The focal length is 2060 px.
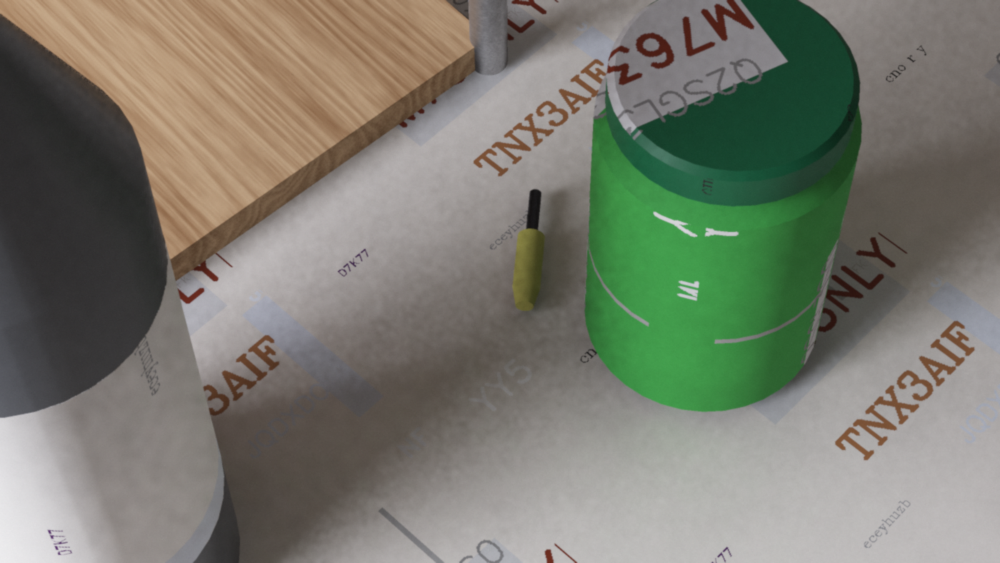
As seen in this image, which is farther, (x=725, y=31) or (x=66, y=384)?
(x=725, y=31)

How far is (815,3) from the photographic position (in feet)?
2.38

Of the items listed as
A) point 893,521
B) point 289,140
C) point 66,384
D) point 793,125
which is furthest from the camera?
point 289,140

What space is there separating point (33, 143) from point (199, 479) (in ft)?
0.49

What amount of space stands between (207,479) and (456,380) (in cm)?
11.3

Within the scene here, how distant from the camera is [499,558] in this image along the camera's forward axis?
2.000 feet

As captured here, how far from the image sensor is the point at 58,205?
430 mm

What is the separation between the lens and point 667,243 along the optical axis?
560mm

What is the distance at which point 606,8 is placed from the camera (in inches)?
28.53

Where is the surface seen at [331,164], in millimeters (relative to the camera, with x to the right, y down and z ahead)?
(-56, -39, 684)

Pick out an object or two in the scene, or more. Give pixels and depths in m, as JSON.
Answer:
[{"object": "jar", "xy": [718, 196], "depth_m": 0.540}]

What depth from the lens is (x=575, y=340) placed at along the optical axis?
65.0 cm

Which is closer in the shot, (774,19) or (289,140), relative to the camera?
(774,19)

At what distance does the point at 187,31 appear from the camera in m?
0.70

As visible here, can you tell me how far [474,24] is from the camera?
689 mm

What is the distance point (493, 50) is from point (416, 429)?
5.57 inches

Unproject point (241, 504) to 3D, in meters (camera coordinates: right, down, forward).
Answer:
(-0.078, 0.067, 0.620)

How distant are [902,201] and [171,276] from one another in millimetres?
283
